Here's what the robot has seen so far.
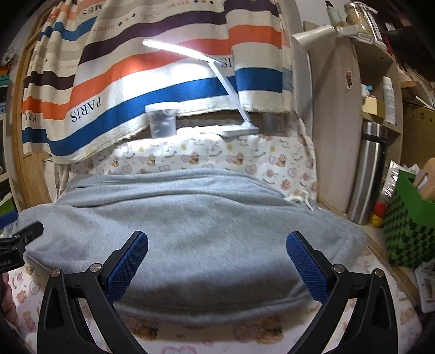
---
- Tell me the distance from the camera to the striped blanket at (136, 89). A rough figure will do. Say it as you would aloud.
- Four hundred fourteen millimetres.
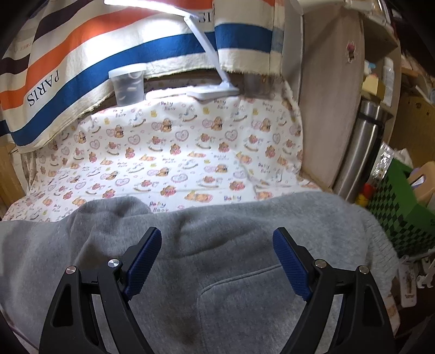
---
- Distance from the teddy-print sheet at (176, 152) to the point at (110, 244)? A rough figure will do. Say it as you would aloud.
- Three hundred thirty-two millimetres.
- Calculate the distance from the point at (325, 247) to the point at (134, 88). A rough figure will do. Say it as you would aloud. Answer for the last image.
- Four hundred eighty-five millimetres.
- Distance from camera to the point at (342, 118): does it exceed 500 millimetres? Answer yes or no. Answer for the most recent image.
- No.
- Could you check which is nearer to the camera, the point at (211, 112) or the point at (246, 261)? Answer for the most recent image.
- The point at (246, 261).
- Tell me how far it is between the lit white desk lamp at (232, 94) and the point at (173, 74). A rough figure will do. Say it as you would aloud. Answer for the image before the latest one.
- Two hundred three millimetres.
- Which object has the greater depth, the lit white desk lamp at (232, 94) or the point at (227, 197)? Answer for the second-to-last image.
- The lit white desk lamp at (232, 94).
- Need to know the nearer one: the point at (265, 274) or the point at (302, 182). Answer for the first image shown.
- The point at (265, 274).
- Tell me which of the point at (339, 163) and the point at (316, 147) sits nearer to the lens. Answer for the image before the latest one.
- The point at (339, 163).
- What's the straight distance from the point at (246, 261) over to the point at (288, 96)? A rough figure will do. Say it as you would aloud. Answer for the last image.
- Four hundred forty-three millimetres.
